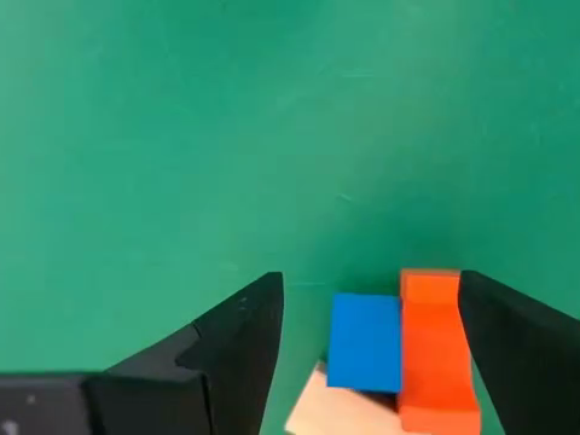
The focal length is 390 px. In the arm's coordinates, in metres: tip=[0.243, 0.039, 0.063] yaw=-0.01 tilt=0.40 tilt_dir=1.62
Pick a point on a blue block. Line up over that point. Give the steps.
Blue block: at (364, 342)
Spot straight below the gripper: (365, 271)
Offset right in the image ≈ -0.002 m
Offset up in the image ≈ -0.028 m
Image right, in the arm's axes = (cos(yaw), sin(yaw)) = (cos(-0.01), sin(-0.01)) = (1.000, -0.010)
Image up, in the arm's axes = (-sin(yaw), cos(yaw)) = (0.010, 1.000)
Move = offset right · image right + offset up · image up = -0.002 · (1.000, -0.010) + (-0.028) · (0.010, 1.000) = (-0.002, -0.028) m
Goal = tip + move = (0.243, 0.039) + (-0.002, -0.028) = (0.241, 0.011) m
Distance to move = √((-0.002)² + (-0.028)²) = 0.028 m
Lined up before the move (within 0.02 m)? 0.028 ≥ 0.02, so no
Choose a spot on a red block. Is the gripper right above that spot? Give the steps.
Red block: at (439, 351)
Spot straight below the gripper: (365, 271)
Offset right in the image ≈ 0.029 m
Offset up in the image ≈ -0.032 m
Image right, in the arm's axes = (cos(yaw), sin(yaw)) = (cos(-0.01), sin(-0.01)) = (1.000, -0.010)
Image up, in the arm's axes = (-sin(yaw), cos(yaw)) = (0.010, 1.000)
Move = offset right · image right + offset up · image up = 0.029 · (1.000, -0.010) + (-0.032) · (0.010, 1.000) = (0.029, -0.032) m
Goal = tip + move = (0.243, 0.039) + (0.029, -0.032) = (0.272, 0.007) m
Distance to move = √(0.029² + (-0.032)²) = 0.043 m
Lined up (within 0.02 m)? 0.043 ≥ 0.02, so no
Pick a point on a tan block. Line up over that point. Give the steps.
Tan block: at (335, 410)
Spot straight below the gripper: (365, 271)
Offset right in the image ≈ -0.013 m
Offset up in the image ≈ -0.057 m
Image right, in the arm's axes = (cos(yaw), sin(yaw)) = (cos(-0.01), sin(-0.01)) = (1.000, -0.010)
Image up, in the arm's axes = (-sin(yaw), cos(yaw)) = (0.010, 1.000)
Move = offset right · image right + offset up · image up = -0.013 · (1.000, -0.010) + (-0.057) · (0.010, 1.000) = (-0.014, -0.057) m
Goal = tip + move = (0.243, 0.039) + (-0.014, -0.057) = (0.229, -0.018) m
Distance to move = √((-0.014)² + (-0.057)²) = 0.059 m
Lined up before the move (within 0.02 m)? 0.059 ≥ 0.02, so no
